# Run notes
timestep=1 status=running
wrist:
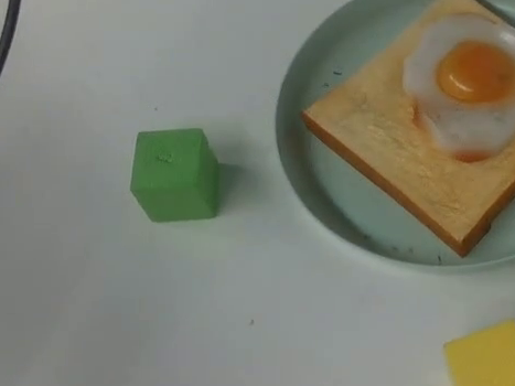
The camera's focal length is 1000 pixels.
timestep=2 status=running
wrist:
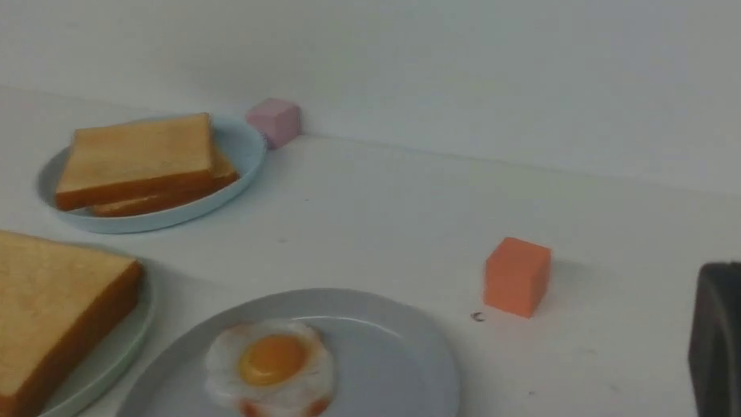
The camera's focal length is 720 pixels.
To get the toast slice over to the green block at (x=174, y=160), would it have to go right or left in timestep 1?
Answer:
left
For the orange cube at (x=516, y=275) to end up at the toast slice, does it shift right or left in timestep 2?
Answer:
left
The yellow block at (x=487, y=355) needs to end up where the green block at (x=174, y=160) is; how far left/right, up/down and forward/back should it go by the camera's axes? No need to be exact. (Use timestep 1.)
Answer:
left 6 in; up 3 in; forward 3 in
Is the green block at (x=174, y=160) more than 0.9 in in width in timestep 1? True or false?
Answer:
true
